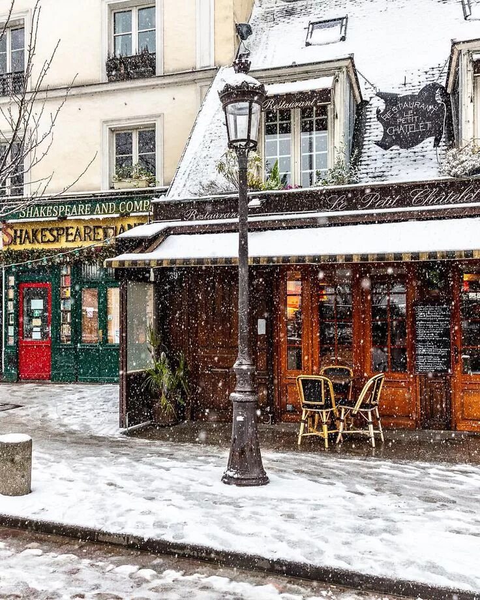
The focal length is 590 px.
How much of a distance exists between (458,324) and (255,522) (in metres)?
5.39

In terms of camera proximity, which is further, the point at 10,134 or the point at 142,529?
the point at 10,134

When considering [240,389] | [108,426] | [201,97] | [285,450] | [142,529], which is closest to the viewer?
[142,529]

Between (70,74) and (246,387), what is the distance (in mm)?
11112

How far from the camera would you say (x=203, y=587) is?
4.29 metres

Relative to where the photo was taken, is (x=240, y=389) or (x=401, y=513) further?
(x=240, y=389)

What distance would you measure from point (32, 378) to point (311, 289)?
9.11m

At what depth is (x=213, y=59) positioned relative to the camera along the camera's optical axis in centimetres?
1302

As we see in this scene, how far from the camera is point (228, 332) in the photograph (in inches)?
401

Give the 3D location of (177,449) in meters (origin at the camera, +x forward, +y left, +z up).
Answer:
(8.19, 0.88, -2.09)

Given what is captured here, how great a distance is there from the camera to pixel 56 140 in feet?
47.8

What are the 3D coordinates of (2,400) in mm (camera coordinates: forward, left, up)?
(12578, 5094, -2159)

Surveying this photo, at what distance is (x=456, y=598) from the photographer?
3.95m

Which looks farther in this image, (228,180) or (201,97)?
(201,97)

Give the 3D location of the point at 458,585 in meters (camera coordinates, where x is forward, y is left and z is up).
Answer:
(4.02, -1.49, -1.95)

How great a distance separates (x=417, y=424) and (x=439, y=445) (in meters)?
1.00

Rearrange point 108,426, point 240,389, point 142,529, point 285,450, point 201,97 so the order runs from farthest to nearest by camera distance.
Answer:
point 201,97, point 108,426, point 285,450, point 240,389, point 142,529

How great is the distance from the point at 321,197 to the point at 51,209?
817 cm

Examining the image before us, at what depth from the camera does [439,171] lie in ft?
30.1

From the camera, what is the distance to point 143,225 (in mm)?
10594

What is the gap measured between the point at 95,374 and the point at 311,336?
7.32m

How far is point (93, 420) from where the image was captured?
1033 centimetres

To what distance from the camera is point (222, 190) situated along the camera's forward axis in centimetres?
1034
